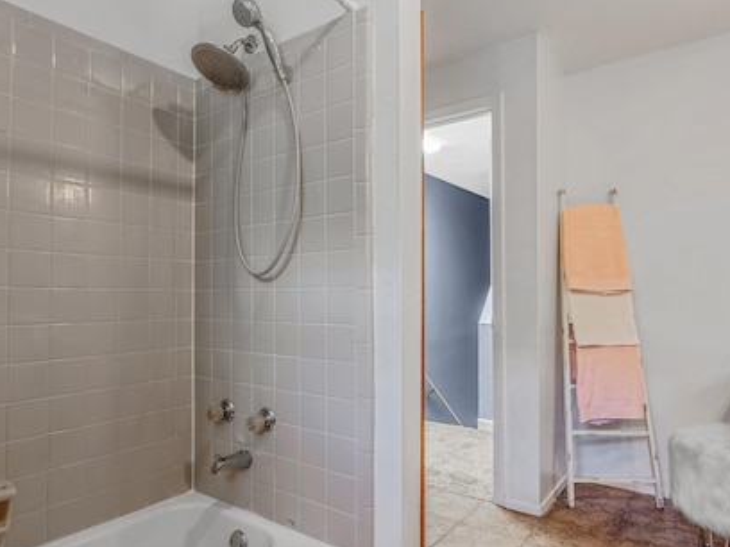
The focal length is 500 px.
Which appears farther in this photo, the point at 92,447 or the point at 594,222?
the point at 594,222

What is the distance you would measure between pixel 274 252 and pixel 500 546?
5.27 feet

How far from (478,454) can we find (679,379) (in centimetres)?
133

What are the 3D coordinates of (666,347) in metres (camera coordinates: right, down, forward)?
(1.55, 0.39, 2.68)

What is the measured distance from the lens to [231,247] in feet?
5.80

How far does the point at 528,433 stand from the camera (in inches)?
97.8

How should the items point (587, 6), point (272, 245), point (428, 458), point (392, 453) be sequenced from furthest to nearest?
point (428, 458) > point (587, 6) > point (272, 245) > point (392, 453)

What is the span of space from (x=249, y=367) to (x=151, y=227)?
2.00ft

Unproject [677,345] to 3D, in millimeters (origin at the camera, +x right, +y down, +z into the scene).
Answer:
(1588, 380, 2656)

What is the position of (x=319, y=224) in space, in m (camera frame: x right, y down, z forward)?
(-0.14, -0.15, 1.54)

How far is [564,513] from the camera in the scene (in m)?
2.48

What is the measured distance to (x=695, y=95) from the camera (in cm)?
268

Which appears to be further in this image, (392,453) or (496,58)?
(496,58)

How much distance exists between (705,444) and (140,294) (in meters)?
2.11

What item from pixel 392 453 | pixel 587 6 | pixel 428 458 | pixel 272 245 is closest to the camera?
pixel 392 453

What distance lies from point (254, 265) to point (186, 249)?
0.36 meters

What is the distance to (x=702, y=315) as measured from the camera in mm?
2604

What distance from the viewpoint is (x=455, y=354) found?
476 centimetres

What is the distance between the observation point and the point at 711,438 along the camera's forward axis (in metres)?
1.92

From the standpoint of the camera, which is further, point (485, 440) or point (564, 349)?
point (485, 440)

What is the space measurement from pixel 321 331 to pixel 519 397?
141cm

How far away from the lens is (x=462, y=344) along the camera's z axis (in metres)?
4.88

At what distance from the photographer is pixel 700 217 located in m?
2.63
